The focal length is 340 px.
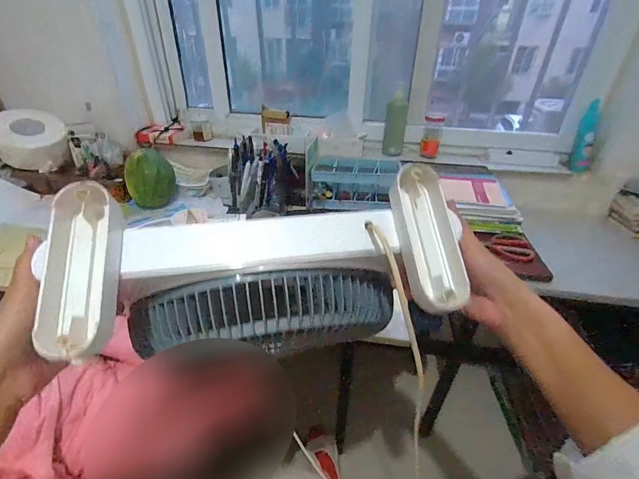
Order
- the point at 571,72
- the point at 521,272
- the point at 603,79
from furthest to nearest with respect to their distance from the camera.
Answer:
the point at 571,72
the point at 603,79
the point at 521,272

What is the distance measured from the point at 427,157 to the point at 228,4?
899 mm

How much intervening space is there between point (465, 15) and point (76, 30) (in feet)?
4.286

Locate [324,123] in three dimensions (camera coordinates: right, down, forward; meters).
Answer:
(0.019, -0.395, 1.137)

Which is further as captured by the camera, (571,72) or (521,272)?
(571,72)

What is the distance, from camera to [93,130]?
114.7cm

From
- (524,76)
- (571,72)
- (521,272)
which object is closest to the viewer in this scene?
(521,272)

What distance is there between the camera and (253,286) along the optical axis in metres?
0.390

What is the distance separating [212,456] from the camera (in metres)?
0.688

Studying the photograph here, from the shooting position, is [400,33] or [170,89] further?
[170,89]

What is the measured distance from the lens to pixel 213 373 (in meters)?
0.723

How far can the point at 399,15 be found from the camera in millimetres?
993

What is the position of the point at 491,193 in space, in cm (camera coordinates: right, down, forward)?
(49.9, -13.4, 97.4)

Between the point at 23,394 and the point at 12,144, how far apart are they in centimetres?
111.4

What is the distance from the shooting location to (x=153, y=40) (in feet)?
3.825

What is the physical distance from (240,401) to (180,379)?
0.143 meters

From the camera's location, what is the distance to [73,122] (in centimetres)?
116.4

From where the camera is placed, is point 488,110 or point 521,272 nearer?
point 521,272

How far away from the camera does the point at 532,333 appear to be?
32.5cm

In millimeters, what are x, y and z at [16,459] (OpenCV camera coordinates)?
(-405, 294, 448)

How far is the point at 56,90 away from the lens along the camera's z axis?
113.6 cm

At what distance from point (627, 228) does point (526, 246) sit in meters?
0.476

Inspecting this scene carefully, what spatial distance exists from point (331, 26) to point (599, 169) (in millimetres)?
950
